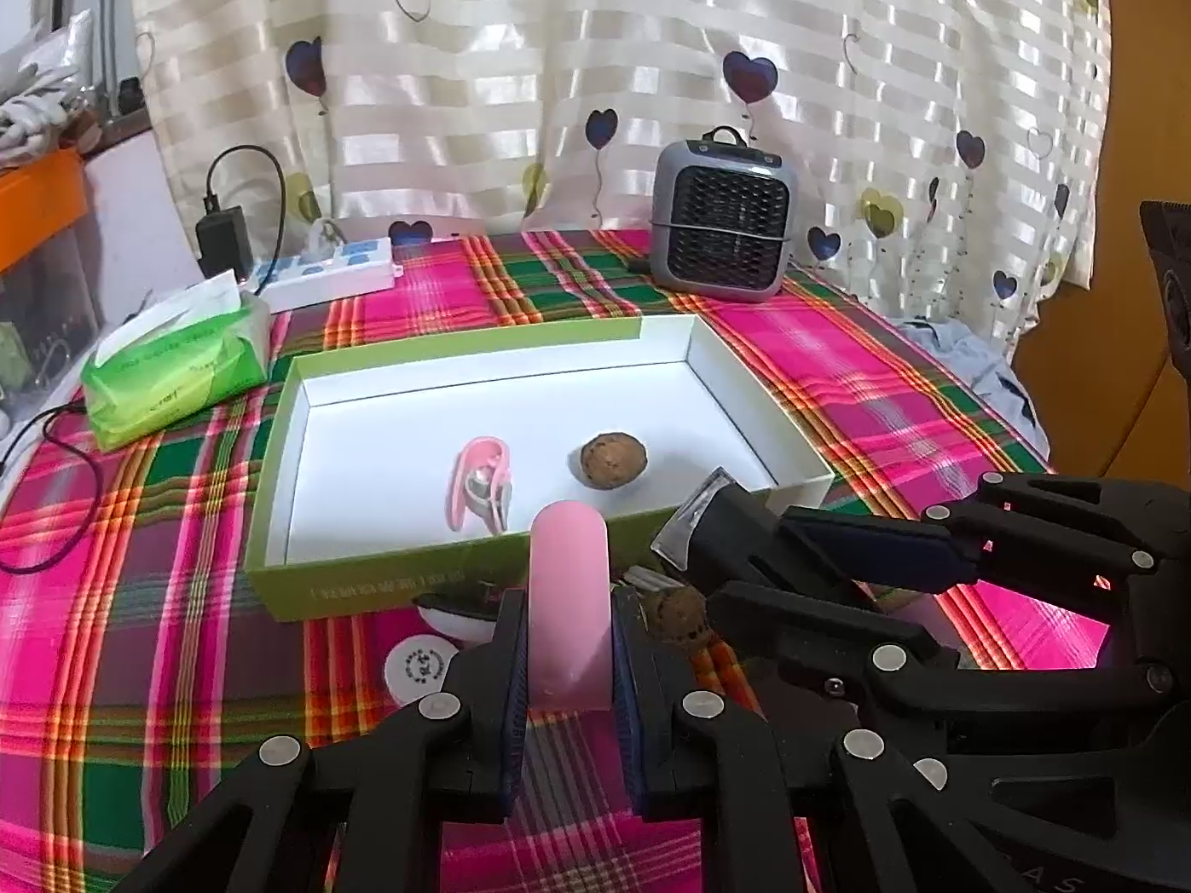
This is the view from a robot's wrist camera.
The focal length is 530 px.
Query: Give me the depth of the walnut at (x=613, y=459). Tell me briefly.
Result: Roughly 9 inches.
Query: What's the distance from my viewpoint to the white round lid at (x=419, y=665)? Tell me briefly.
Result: Close to 6 inches.
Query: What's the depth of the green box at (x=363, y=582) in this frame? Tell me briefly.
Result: Depth: 7 inches.
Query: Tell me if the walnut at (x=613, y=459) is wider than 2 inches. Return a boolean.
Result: False
